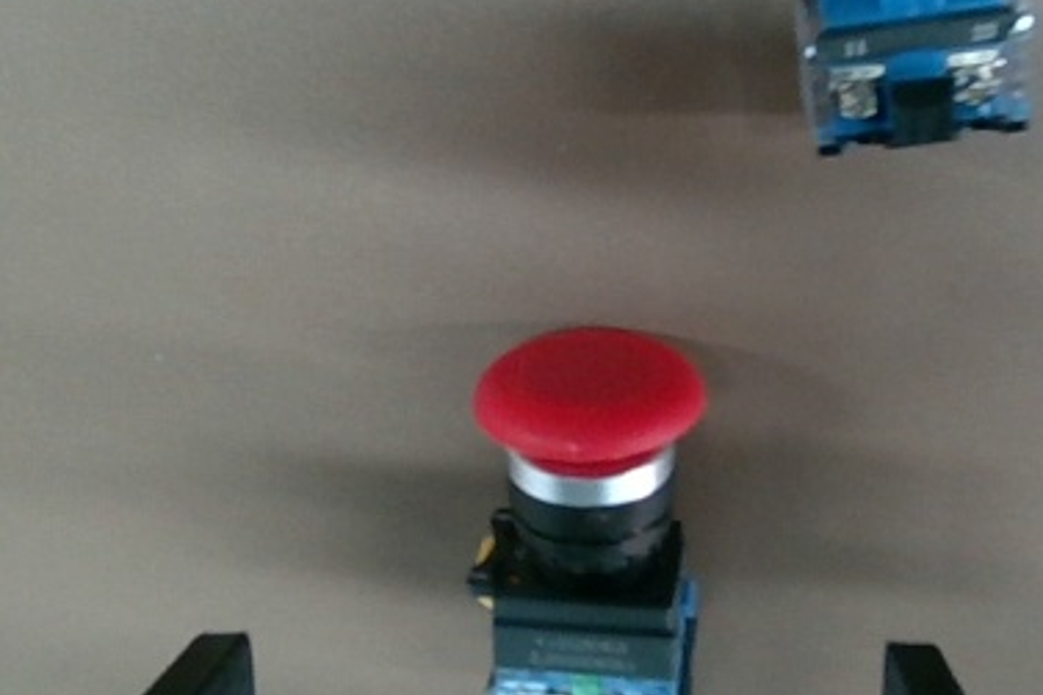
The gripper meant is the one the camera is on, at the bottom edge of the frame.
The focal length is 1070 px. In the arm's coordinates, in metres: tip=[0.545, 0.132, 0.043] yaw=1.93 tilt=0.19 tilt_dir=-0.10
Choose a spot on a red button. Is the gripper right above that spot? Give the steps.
Red button: at (585, 552)
Going straight down, the gripper lands at: (593, 599)
Offset right in the image ≈ -0.002 m
Offset up in the image ≈ 0.010 m
Image right, in the arm's axes = (cos(yaw), sin(yaw)) = (cos(1.93), sin(1.93)) = (-0.352, 0.936)
Image up, in the arm's axes = (-sin(yaw), cos(yaw)) = (-0.936, -0.352)
Move = offset right * image right + offset up * image up = -0.002 * (-0.352, 0.936) + 0.010 * (-0.936, -0.352) = (-0.009, -0.005) m
Target = tip + move = (0.545, 0.132) + (-0.009, -0.005) = (0.536, 0.127) m
Length of the move = sqrt((-0.009)^2 + (-0.005)^2) = 0.010 m
Lined up (within 0.02 m)? 0.010 < 0.02, so yes
